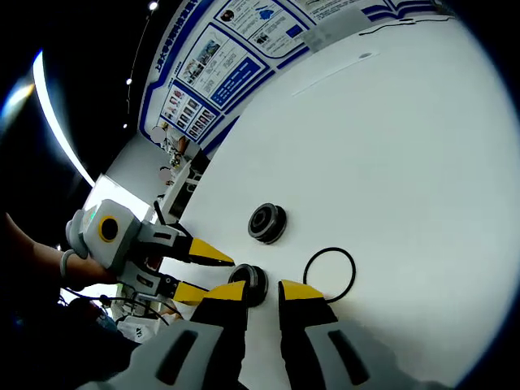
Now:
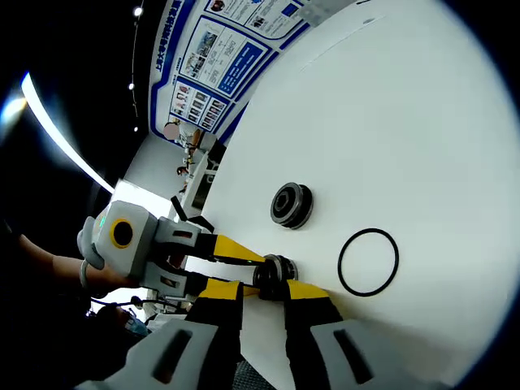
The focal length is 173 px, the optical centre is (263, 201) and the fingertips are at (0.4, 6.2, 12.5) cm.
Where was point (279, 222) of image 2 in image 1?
[254, 236]
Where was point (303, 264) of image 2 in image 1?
[273, 274]
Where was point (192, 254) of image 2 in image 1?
[170, 255]
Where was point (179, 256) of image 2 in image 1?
[156, 257]
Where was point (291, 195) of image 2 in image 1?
[267, 214]
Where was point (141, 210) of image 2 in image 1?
[127, 211]
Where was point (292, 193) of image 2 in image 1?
[268, 212]
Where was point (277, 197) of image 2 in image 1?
[255, 214]
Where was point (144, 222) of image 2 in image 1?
[129, 222]
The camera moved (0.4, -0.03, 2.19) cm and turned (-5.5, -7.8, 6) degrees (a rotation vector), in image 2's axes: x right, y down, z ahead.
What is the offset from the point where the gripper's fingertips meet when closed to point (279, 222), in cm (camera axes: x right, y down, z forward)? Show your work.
Same point in image 1: (254, 236)
Lens distortion: small
Corrected for the turn = (254, 236) rotated by (5.5, 7.8, -6) degrees = (280, 219)
Shift in y = 219 - 222 = -3 px, too small to triangulate
Depth by eye ≈ 15.6 cm
Right of the camera = (x - centre x) * depth / focal length = (279 - 263) * 15.6 / 173 = 1.4 cm
Down from the camera = (y - centre y) * depth / focal length = (222 - 201) * 15.6 / 173 = 1.9 cm
Offset = (right, down, depth) - fingertips = (1.4, 1.9, 15.6) - (0.4, 6.2, 12.5) = (1.0, -4.3, 3.1) cm
Between the fingers? no
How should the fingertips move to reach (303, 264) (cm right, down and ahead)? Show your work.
Same point in image 1: (273, 274)
Lens distortion: too large to triangulate
Depth by eye ≈ 13.4 cm
Right of the camera ≈ 3.3 cm
Down from the camera ≈ 5.2 cm
Offset = (right, down, depth) - fingertips = (3.3, 5.2, 13.4) - (0.4, 6.2, 12.5) = (2.9, -1.0, 0.9) cm
Between the fingers? maybe
